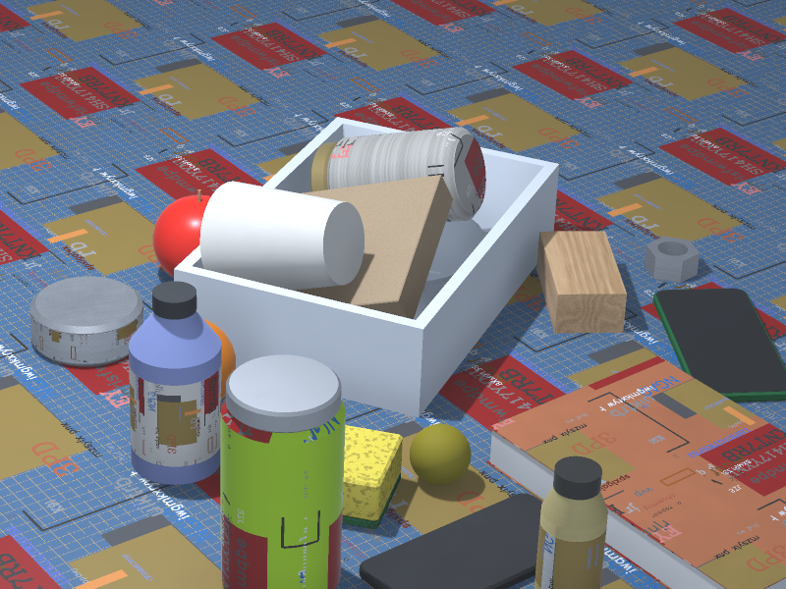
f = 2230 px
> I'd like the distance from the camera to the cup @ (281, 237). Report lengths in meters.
1.63 meters
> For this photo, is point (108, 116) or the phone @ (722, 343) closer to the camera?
The phone @ (722, 343)
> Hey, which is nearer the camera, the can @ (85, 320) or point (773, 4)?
The can @ (85, 320)
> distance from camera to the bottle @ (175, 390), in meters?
1.50 meters
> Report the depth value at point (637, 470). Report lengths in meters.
1.52 meters
